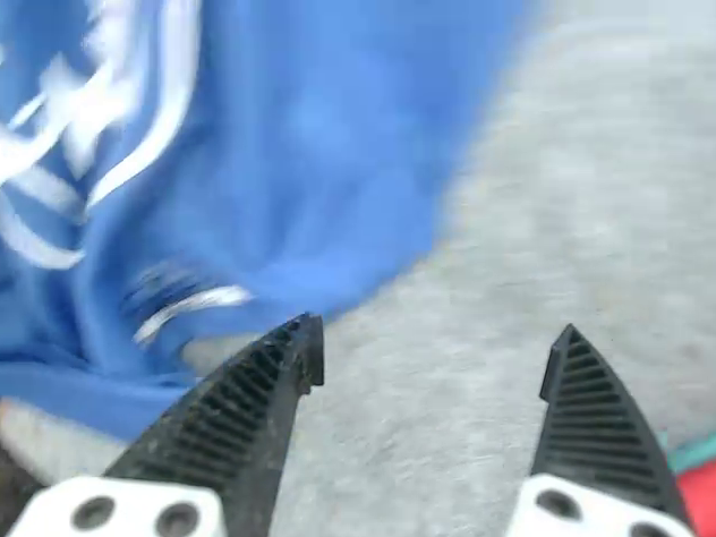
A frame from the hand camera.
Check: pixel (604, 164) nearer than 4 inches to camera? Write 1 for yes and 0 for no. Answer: 0
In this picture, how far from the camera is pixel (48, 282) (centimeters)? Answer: 21.3 centimeters.
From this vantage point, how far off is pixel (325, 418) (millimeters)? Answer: 242 millimeters.
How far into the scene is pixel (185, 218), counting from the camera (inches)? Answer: 8.1 inches.
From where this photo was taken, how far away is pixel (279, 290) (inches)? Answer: 8.5 inches.
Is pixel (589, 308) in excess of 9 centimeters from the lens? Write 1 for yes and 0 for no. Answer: 1
